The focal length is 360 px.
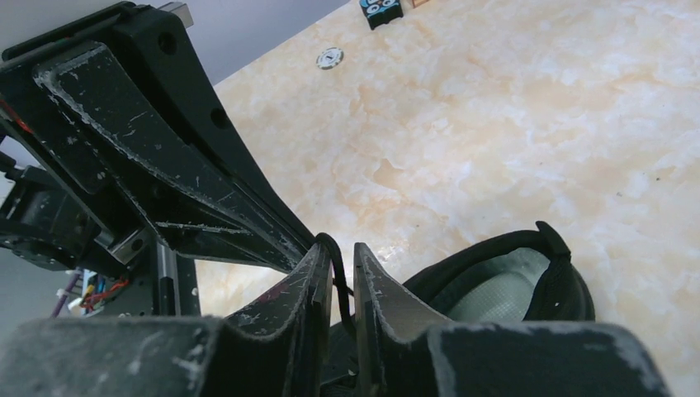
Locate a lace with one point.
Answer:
(334, 263)

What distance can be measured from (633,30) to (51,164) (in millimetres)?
478

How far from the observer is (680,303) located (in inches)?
9.46

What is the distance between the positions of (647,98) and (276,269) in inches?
13.99

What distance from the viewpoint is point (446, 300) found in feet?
0.771

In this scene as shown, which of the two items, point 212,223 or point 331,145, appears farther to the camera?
point 331,145

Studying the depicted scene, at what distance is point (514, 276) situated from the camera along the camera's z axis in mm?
235

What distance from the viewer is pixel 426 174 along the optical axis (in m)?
0.359

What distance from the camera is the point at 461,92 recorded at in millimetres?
393

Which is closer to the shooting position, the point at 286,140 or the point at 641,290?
the point at 641,290

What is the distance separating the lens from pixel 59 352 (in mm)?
31

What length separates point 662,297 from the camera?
246 millimetres

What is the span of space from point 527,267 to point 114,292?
0.443m

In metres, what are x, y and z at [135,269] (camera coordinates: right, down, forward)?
(-0.257, 0.082, 0.424)

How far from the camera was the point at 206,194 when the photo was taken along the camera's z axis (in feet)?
0.453

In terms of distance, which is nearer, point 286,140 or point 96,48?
point 96,48

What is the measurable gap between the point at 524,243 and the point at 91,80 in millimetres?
201

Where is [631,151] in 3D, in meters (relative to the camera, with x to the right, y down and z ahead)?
(0.238, -0.042, 0.298)
